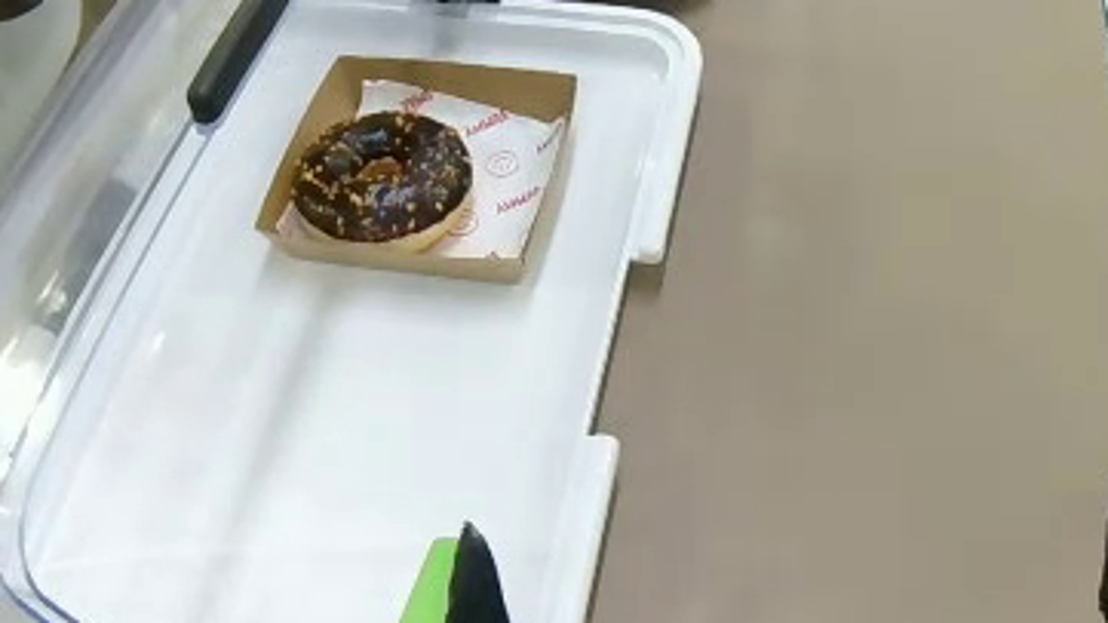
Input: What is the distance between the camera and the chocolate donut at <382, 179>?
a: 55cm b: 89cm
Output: a
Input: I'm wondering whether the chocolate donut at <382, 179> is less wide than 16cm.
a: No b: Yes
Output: b
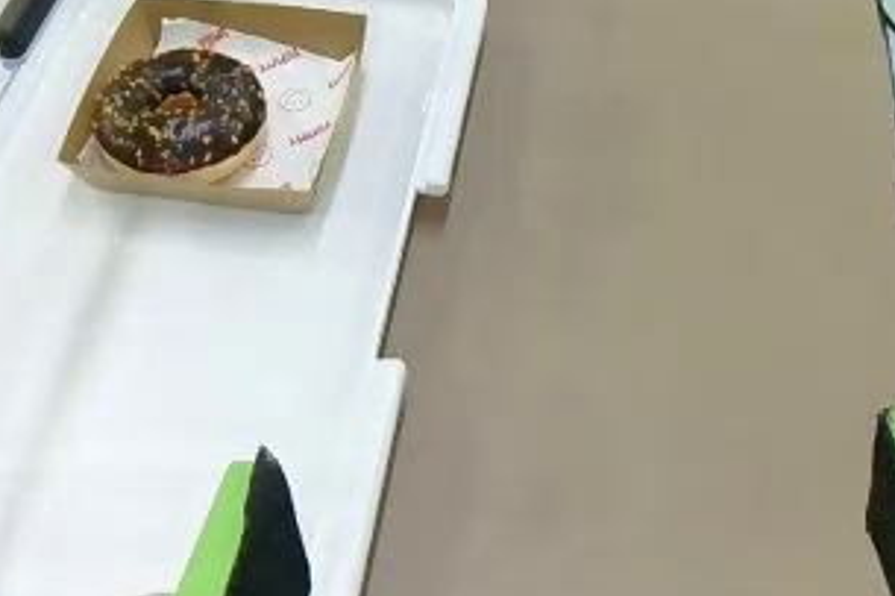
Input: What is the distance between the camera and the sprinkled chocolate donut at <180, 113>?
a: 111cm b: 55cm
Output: b
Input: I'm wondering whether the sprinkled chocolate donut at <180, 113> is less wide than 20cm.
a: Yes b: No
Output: a
